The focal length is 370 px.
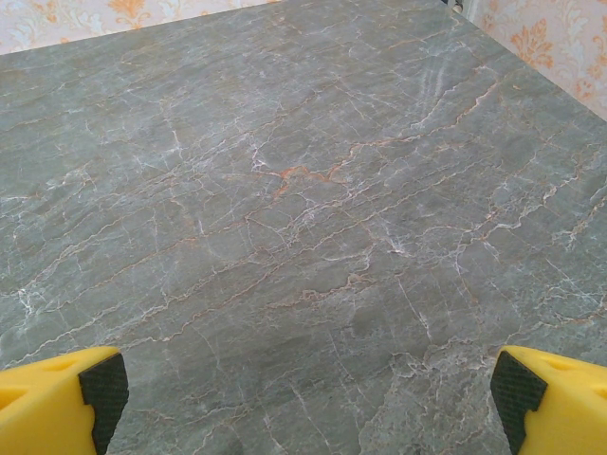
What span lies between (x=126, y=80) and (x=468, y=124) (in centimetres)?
27.4

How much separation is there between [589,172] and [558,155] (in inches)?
0.76

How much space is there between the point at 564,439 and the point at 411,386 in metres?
0.08

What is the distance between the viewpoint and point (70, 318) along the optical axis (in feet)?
0.58

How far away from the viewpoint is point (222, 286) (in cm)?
18.1

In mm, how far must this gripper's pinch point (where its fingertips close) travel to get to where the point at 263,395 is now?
68

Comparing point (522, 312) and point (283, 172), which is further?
point (283, 172)

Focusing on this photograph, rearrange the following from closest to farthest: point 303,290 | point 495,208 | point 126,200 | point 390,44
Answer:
point 303,290 < point 495,208 < point 126,200 < point 390,44

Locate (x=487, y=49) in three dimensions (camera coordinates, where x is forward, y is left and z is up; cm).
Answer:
(30.4, -15.0, 14.5)

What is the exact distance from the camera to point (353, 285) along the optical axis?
17.7 centimetres

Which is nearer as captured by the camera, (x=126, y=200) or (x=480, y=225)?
(x=480, y=225)

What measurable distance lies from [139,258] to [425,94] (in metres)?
0.22

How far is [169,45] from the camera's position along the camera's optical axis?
346 millimetres

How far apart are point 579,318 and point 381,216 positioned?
10.0 centimetres

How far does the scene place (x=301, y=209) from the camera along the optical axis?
209 millimetres

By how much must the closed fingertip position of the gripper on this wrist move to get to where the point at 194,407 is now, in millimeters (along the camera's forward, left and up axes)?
(55, 46, -38)

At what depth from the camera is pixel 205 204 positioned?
8.53 inches

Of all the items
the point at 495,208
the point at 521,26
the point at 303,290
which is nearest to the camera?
the point at 303,290

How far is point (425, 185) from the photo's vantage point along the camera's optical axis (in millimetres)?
214

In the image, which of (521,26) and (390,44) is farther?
(521,26)

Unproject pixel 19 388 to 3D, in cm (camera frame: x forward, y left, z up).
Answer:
(7.0, 5.5, -3.1)

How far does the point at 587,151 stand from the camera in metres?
0.22

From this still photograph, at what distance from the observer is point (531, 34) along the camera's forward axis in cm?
34.9

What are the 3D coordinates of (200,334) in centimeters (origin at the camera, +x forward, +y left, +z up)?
(16.7, 4.8, -5.0)

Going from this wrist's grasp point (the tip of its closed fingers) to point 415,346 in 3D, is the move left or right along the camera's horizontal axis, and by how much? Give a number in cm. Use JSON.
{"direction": "right", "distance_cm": 4.6}

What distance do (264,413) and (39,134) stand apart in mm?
263

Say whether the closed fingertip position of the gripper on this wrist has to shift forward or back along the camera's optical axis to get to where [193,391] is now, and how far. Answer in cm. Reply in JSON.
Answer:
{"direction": "forward", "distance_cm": 5.9}
